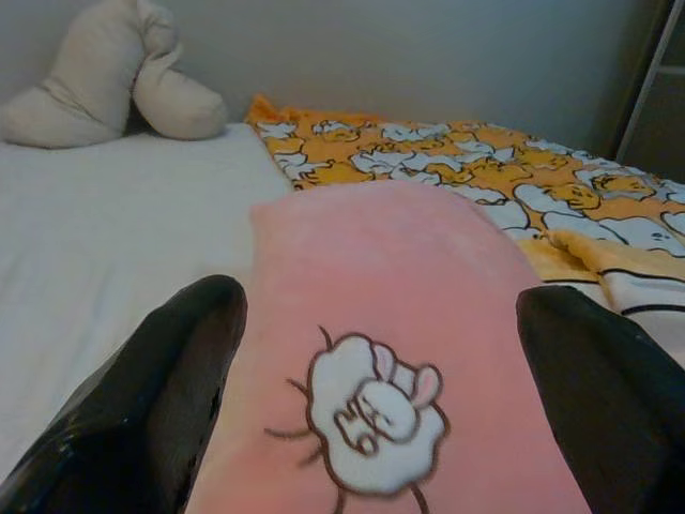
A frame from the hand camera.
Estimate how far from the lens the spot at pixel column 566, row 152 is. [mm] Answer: Roughly 1082 mm
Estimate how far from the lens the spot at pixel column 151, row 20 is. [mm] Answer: Roughly 938 mm
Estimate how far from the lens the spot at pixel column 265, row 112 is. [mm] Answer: Roughly 1235 mm
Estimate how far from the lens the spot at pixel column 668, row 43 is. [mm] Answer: Roughly 1454 mm
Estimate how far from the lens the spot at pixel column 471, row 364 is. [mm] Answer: Roughly 237 mm
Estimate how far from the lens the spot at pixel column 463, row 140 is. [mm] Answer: Roughly 1126 mm
